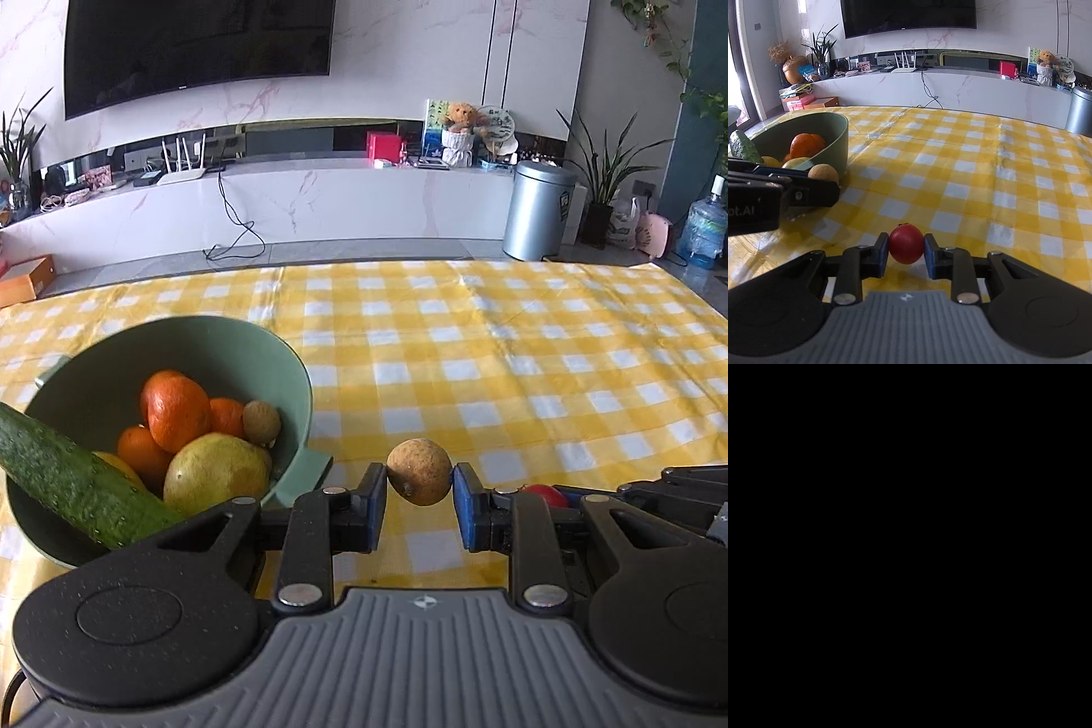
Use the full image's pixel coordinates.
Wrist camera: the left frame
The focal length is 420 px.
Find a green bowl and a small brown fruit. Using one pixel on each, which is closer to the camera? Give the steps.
Green bowl: at (305, 392), depth ≈ 21.7 cm
Small brown fruit: at (420, 470), depth ≈ 14.7 cm
Depths: 14.7 < 21.7
Answer: small brown fruit
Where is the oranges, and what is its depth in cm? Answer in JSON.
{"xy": [177, 409], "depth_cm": 21.1}
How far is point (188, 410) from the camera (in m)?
0.21
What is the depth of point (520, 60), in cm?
149.8
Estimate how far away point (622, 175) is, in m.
1.70
